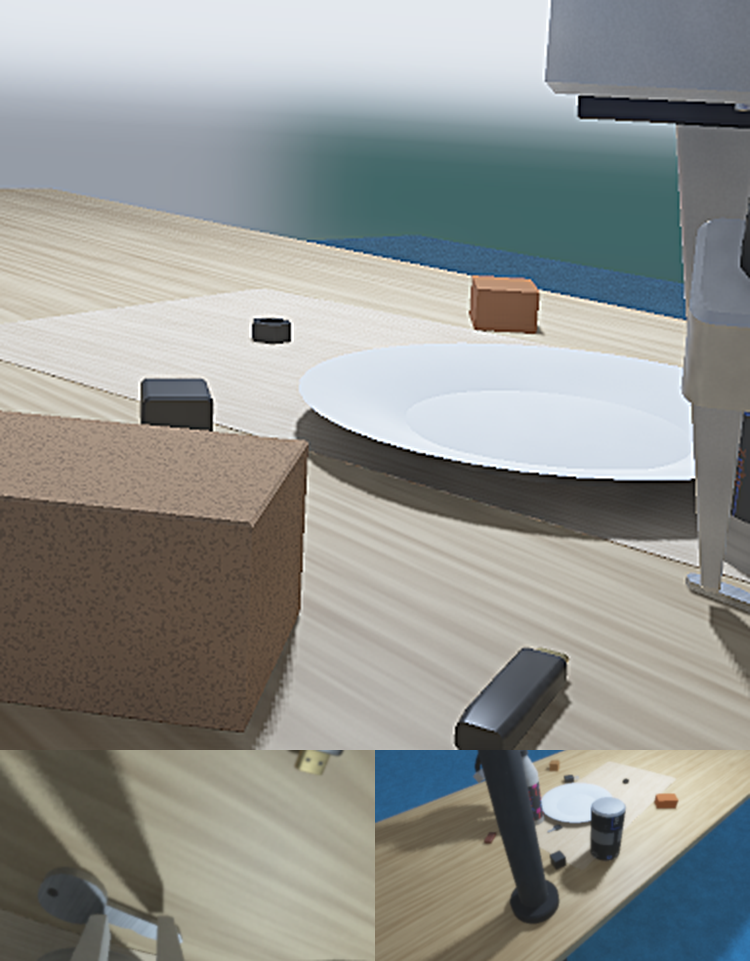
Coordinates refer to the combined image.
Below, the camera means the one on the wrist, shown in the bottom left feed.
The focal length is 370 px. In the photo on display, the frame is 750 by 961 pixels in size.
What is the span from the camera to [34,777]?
0.09m

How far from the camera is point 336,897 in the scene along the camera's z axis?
0.12 meters

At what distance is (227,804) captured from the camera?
0.10 meters

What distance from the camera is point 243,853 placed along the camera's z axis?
11.0cm

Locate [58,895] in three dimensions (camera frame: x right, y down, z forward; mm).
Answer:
(-41, 13, 114)

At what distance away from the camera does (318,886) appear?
121 mm

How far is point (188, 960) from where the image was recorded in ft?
0.47

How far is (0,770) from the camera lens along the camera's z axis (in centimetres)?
8.9

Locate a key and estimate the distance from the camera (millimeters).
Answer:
(88, 899), 115 millimeters

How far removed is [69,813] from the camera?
0.325ft
